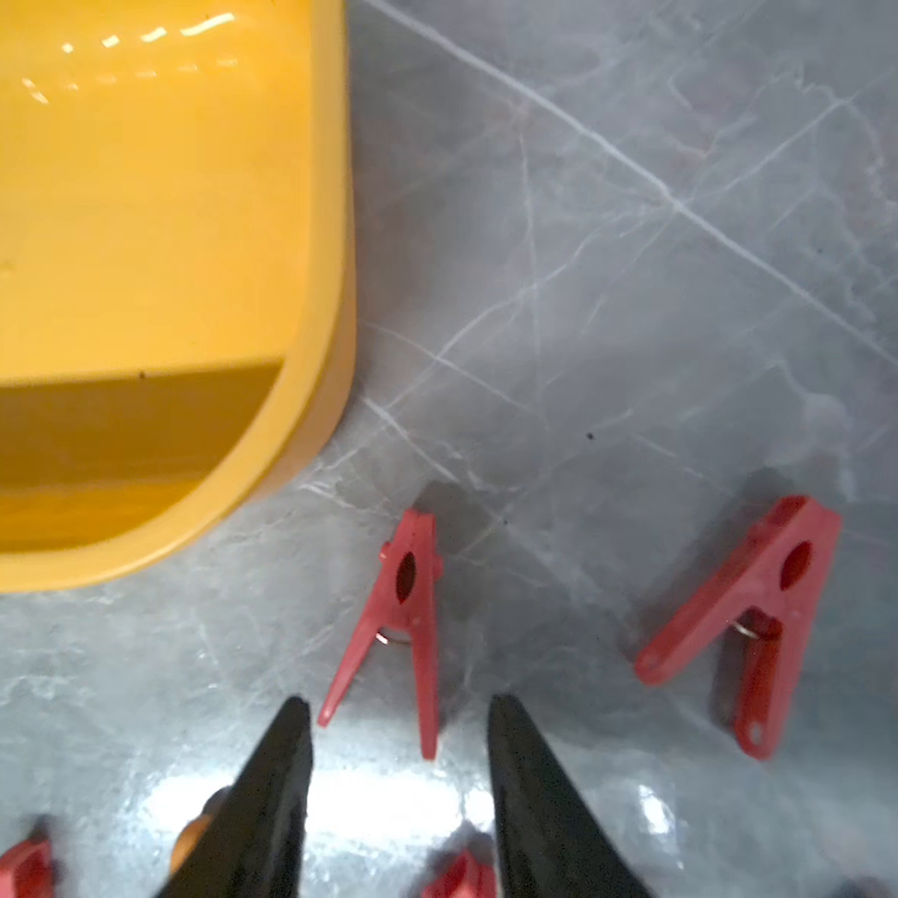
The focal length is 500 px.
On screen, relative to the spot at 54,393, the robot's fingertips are lower.
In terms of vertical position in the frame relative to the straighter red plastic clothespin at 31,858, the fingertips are further up.
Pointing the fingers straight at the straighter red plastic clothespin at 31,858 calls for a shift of 3.7 inches left and 2.6 inches down.
